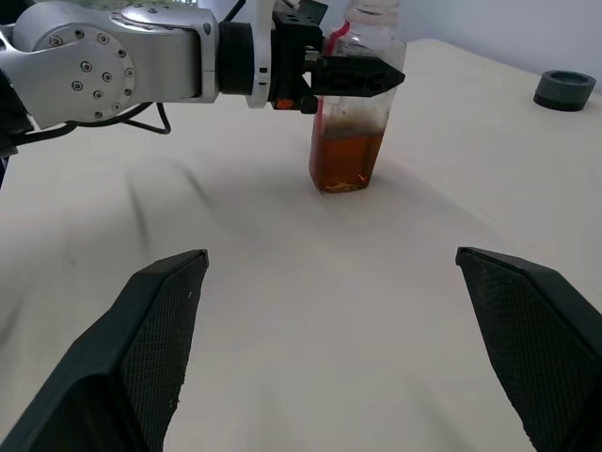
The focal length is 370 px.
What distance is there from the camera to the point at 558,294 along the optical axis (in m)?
0.069

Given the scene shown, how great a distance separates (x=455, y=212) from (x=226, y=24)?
23.1 cm

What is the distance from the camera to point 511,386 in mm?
77

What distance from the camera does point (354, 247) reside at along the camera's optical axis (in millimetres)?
286

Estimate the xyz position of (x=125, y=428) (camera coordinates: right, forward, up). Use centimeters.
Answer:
(-2.8, 6.1, -3.4)

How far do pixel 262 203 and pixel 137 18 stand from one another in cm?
16.5

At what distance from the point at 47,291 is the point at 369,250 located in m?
0.230

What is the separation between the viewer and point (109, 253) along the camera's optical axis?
11.04 inches

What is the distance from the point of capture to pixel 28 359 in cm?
21.7

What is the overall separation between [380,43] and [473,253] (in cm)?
21.1

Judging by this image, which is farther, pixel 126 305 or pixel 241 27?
pixel 241 27

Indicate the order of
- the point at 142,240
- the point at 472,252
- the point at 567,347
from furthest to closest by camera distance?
the point at 142,240, the point at 472,252, the point at 567,347

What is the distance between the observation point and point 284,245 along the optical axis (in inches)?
11.34

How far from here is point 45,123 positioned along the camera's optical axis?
212 millimetres

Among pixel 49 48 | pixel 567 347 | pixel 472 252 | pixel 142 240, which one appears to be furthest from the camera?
pixel 142 240

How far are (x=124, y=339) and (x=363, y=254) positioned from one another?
23.3 cm

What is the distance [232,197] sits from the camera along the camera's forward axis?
0.334 meters

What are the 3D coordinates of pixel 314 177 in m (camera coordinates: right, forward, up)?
(0.017, 0.338, 0.044)

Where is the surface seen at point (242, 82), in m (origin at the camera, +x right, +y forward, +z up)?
(-0.036, 0.251, 0.098)

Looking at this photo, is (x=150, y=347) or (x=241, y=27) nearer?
(x=150, y=347)

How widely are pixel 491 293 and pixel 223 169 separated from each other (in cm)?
31.5

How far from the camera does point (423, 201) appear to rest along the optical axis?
1.085 ft

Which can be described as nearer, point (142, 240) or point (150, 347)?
point (150, 347)
